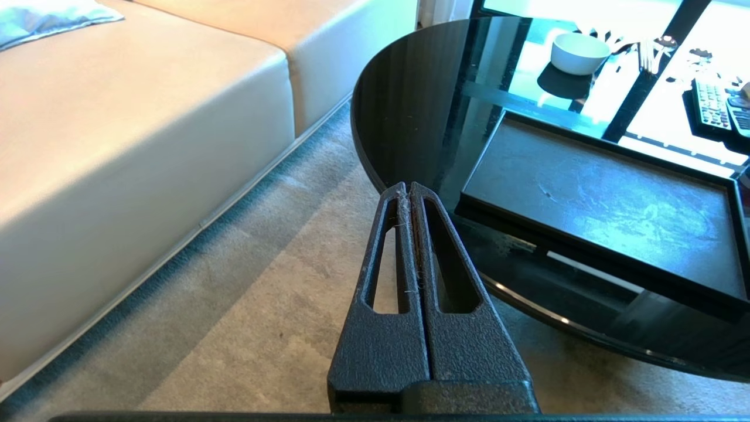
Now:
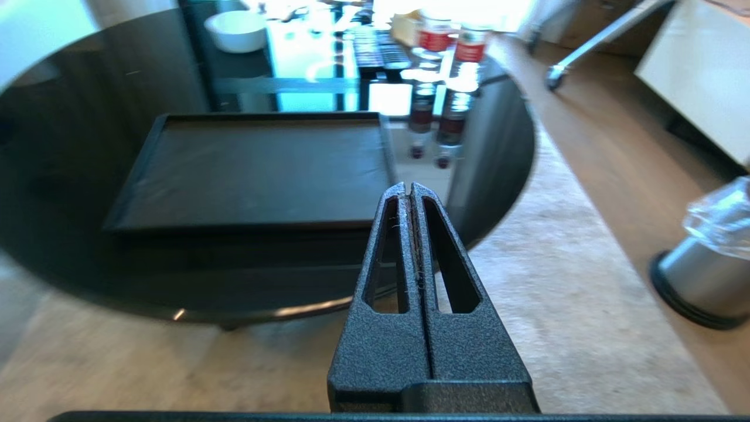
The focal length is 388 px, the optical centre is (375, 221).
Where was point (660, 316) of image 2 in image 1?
out of view
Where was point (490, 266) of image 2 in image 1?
hidden
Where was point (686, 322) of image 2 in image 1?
out of view
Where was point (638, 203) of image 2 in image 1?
out of view
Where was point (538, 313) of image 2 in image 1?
hidden
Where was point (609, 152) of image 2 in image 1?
out of view
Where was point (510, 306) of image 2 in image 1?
hidden
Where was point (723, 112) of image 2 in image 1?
out of view
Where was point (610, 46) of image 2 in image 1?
out of view
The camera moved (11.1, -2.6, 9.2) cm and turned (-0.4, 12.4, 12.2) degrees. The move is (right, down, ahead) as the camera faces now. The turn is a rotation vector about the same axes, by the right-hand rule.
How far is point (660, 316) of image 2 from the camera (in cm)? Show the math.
Match in image 1: out of view, so can't triangulate
Depth ≈ 94.4 cm
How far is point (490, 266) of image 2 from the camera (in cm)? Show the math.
Match in image 1: hidden, so can't triangulate
Depth ≈ 101.7 cm
